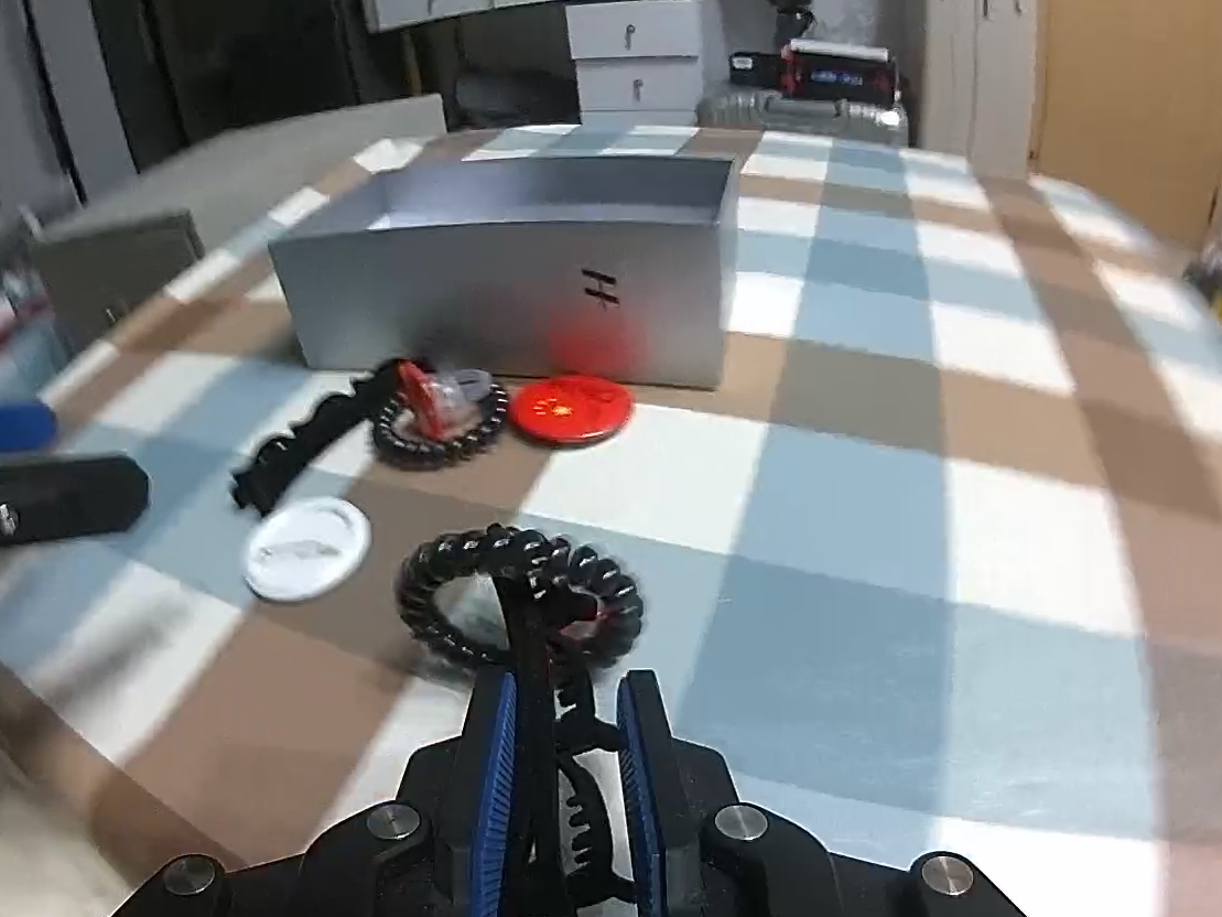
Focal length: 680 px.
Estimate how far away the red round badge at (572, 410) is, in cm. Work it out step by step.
Physical size ≈ 4.1 cm
Edges: (510, 410), (631, 410)
Apparent size = 631 - 510 = 121 px
Depth = focal length × physical size / apparent size = 680 × 4.1 / 121 = 23.0 cm
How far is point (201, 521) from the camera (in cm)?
21.7
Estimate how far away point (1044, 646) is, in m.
0.145
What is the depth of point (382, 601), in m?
0.183
